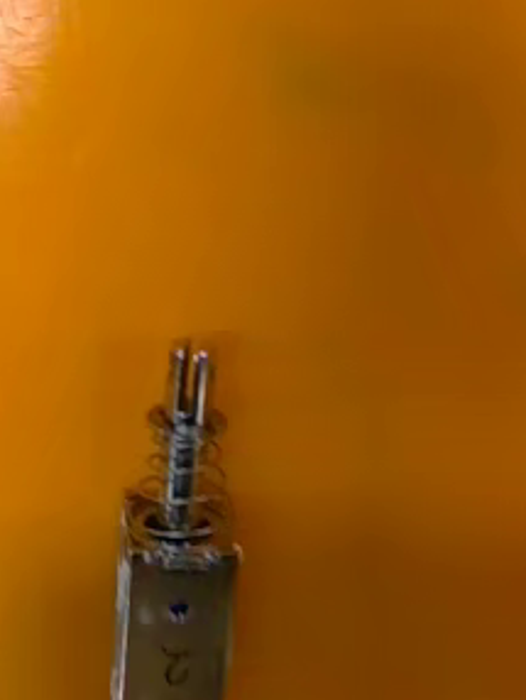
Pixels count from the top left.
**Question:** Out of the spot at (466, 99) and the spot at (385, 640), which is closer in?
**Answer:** spot at (466, 99)

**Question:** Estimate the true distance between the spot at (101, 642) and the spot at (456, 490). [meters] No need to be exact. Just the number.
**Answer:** 0.05

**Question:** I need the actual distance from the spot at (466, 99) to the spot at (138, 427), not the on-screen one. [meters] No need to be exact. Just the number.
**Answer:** 0.06

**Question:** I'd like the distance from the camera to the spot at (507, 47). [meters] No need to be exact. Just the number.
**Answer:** 0.12

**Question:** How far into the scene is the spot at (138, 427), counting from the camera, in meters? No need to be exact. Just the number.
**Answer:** 0.13

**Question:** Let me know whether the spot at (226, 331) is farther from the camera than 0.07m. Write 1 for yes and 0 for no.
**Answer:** 1

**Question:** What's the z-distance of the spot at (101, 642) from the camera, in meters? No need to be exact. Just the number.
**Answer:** 0.14

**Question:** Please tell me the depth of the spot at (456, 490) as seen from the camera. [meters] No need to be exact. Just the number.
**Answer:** 0.14

